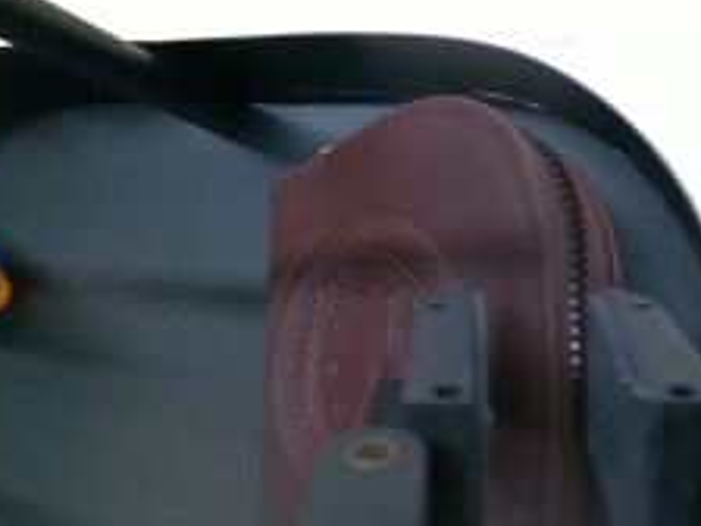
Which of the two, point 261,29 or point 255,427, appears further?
point 261,29

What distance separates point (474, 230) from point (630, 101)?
57 millimetres

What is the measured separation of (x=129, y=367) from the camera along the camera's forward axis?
213mm

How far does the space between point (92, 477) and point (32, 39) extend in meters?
0.123

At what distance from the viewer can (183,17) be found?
0.754 feet

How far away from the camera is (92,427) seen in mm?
217

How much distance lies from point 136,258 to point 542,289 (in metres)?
0.146

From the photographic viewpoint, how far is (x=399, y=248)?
15.0 centimetres

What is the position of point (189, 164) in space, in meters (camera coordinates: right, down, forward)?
(-0.046, -0.029, 0.215)

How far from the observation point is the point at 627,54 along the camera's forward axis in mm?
153

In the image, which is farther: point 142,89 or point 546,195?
point 142,89

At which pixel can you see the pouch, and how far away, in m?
[392, 239], 0.153 m

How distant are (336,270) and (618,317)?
89 millimetres

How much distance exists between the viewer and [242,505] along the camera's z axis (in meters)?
0.183

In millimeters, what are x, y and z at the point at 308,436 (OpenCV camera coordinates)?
(-10, 42, 167)

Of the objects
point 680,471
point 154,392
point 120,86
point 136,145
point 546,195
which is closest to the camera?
point 680,471

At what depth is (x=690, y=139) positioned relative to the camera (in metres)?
0.142

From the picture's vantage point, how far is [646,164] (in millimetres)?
130
